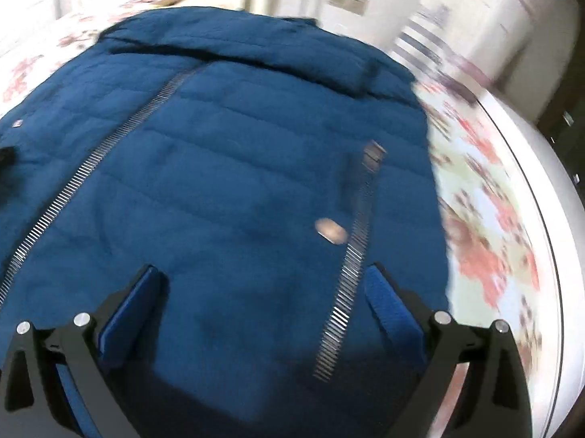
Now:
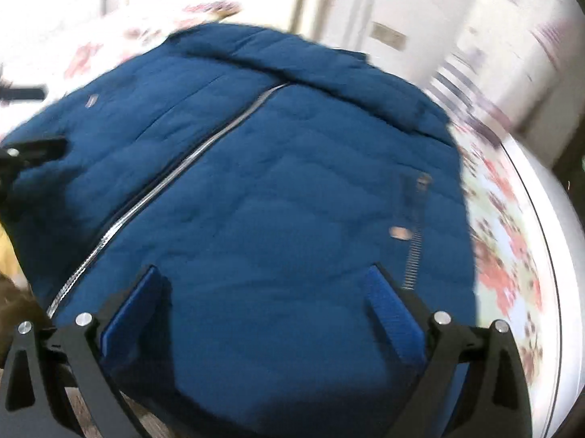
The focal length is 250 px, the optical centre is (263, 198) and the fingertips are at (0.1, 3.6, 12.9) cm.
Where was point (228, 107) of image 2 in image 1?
[137, 102]
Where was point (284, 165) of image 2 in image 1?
[182, 162]
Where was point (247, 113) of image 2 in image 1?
[153, 106]
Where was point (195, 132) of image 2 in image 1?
[97, 139]
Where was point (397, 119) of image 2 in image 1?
[341, 83]
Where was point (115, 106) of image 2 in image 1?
[35, 123]
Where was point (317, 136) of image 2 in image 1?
[231, 119]
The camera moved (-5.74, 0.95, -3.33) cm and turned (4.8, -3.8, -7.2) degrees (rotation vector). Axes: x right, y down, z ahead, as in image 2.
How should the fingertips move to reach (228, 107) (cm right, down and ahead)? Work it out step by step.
Match in image 1: (137, 102)
Lens distortion: too large to triangulate
Estimated depth ≈ 24.7 cm
Right of the camera ≈ -3.6 cm
Down from the camera ≈ -9.6 cm
Offset = (right, down, depth) − fingertips = (-3.6, -9.6, 24.7) − (0.1, 3.6, 12.9) = (-3.7, -13.2, 11.8) cm
Between the fingers? no
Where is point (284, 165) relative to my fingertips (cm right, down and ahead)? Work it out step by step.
Match in image 1: (182, 162)
Lens distortion: small
Corrected for the turn = (182, 162) rotated by (-4.8, 3.8, 7.2) degrees = (204, 175)
Parallax in x = 204 − 284 = -80 px
Pixels from centre = 204 − 263 = -59 px
Depth = (focal length × move right − pixels from centre × move ahead) ÷ parallax = (250 × (-5.74) − (-59) × (-3.33)) ÷ (-80) = (-1435 − 196.47) ÷ (-80) = -1631.47 ÷ (-80) = 20.4 cm
Right of the camera = (x − centre x) × depth ÷ focal length = (284 − 263) × 20.4 ÷ 250 = 1.7 cm
Down from the camera = (y − centre y) × depth ÷ focal length = (165 − 198) × 20.4 ÷ 250 = -2.7 cm
Offset = (right, down, depth) − fingertips = (1.7, -2.7, 20.4) − (0.1, 3.6, 12.9) = (1.6, -6.3, 7.5) cm
Between the fingers? no
